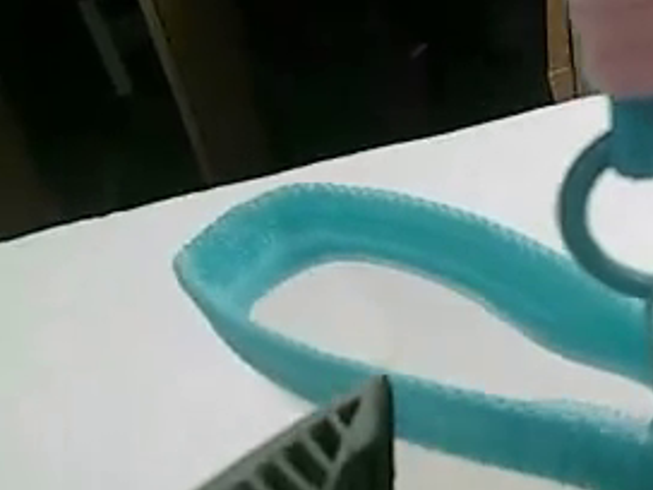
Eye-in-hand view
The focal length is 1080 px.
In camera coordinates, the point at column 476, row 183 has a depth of 46.2 cm.
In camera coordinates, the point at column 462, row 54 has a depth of 114.6 cm.
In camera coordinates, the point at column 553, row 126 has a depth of 47.4 cm.
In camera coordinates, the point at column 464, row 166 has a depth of 47.2 cm.
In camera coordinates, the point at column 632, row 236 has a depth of 41.8 cm.
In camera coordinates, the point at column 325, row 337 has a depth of 43.4 cm.
